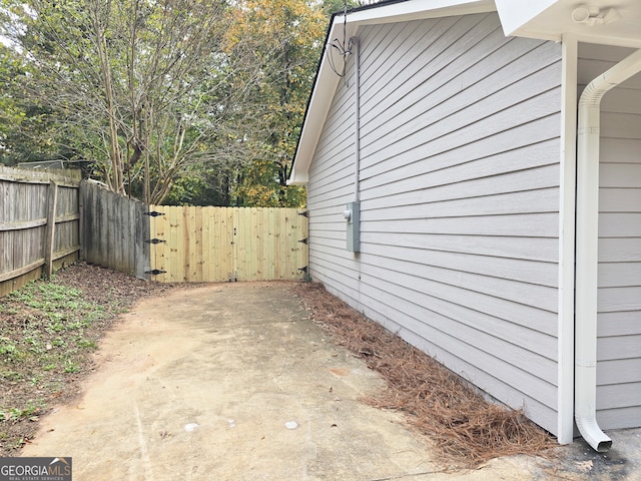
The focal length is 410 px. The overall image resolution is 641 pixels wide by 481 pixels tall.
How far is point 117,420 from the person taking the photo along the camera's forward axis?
2541 millimetres

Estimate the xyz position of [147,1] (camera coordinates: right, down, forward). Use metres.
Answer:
(-3.11, -4.30, 7.36)

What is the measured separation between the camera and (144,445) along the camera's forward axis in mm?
2238

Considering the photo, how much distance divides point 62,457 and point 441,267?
2845mm

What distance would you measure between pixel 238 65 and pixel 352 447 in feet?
30.3

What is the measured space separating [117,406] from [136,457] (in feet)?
2.45

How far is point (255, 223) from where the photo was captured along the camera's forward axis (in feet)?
28.9

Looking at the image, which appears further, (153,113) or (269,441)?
(153,113)

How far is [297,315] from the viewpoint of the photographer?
563 centimetres

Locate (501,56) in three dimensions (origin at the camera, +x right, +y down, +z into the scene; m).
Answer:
(1.20, -1.22, 2.73)

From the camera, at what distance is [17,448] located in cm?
219

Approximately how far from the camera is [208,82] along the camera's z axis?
34.3 feet

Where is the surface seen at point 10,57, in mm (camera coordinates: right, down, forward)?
(-6589, -3885, 8703)

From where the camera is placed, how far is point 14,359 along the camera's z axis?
10.7 feet

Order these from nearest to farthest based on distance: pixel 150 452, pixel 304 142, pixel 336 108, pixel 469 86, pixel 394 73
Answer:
pixel 150 452 < pixel 469 86 < pixel 394 73 < pixel 336 108 < pixel 304 142

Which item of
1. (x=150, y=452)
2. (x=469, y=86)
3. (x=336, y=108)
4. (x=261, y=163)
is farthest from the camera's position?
(x=261, y=163)

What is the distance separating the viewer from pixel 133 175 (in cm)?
1044

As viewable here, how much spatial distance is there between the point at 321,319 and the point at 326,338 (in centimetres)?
85

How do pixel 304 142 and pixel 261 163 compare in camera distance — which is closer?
pixel 304 142

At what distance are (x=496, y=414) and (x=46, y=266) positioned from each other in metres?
6.05

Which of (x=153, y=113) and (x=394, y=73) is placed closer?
(x=394, y=73)

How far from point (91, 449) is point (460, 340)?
2498mm

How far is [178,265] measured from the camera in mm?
8328
